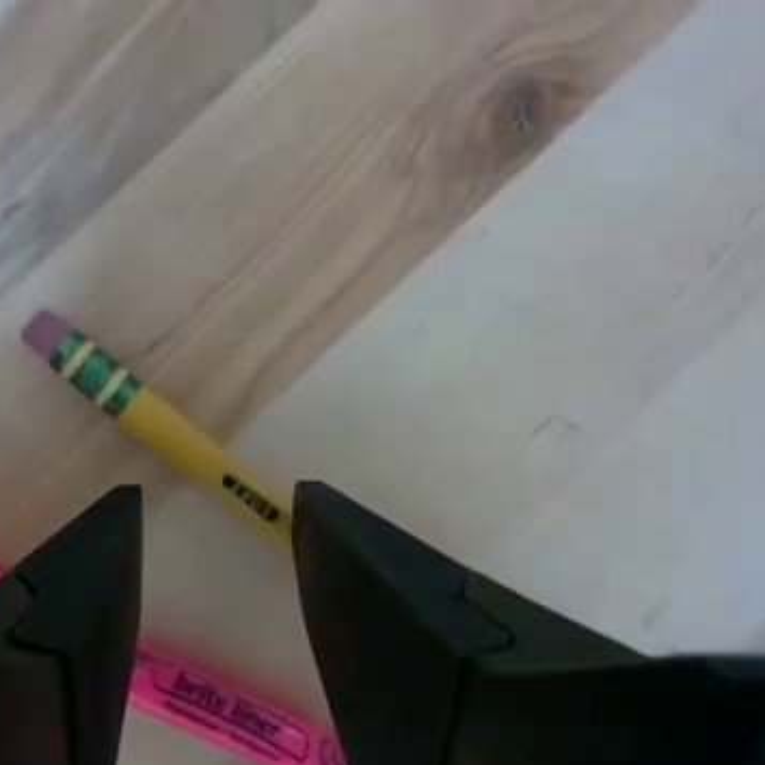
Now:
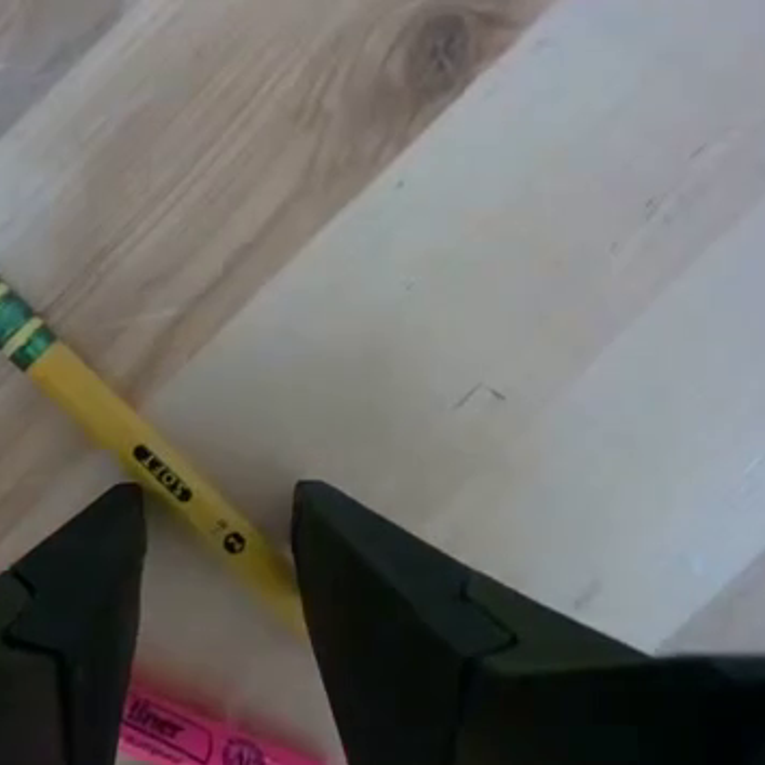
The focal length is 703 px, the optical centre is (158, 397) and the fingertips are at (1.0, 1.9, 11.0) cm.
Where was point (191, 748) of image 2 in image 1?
[289, 747]
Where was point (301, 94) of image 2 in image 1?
[397, 149]
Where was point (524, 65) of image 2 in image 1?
[596, 128]
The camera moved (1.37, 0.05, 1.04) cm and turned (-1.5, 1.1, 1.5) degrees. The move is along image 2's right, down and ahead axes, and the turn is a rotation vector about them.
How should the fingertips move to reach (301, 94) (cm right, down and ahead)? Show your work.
In image 1: (397, 149)
Lens distortion: small
Without the rotation = (397, 149) rotated by (1.5, -1.1, -1.5) degrees = (377, 124)
Shift in x = 377 − 301 = 76 px
Pixels from centre = 377 − 158 = 219 px
Depth = (focal length × move right − pixels from centre × move ahead) ÷ shift = (703 × 1.37 − 219 × 1.04) ÷ 76 = (963.11 − 227.76) ÷ 76 = 735.35 ÷ 76 = 9.7 cm
Right of the camera = (x − centre x) × depth ÷ focal length = (301 − 158) × 9.7 ÷ 703 = 2.0 cm
Down from the camera = (y − centre y) × depth ÷ focal length = (94 − 397) × 9.7 ÷ 703 = -4.2 cm
Offset = (right, down, depth) − fingertips = (2.0, -4.2, 9.7) − (1.0, 1.9, 11.0) = (1.0, -6.1, -1.3) cm
Would closing now pinch that exact spot? no
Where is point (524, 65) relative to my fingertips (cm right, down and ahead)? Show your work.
In image 1: (596, 128)
Lens distortion: small
Without the rotation = (596, 128) rotated by (1.5, -1.1, -1.5) degrees = (575, 99)
Shift in x = 575 − 524 = 51 px
Pixels from centre = 575 − 158 = 417 px
Depth = (focal length × move right − pixels from centre × move ahead) ÷ shift = (703 × 1.37 − 417 × 1.04) ÷ 51 = (963.11 − 433.68) ÷ 51 = 529.43 ÷ 51 = 10.4 cm
Right of the camera = (x − centre x) × depth ÷ focal length = (524 − 158) × 10.4 ÷ 703 = 5.4 cm
Down from the camera = (y − centre y) × depth ÷ focal length = (65 − 397) × 10.4 ÷ 703 = -4.9 cm
Offset = (right, down, depth) − fingertips = (5.4, -4.9, 10.4) − (1.0, 1.9, 11.0) = (4.4, -6.8, -0.6) cm
Would closing now pinch that exact spot? no
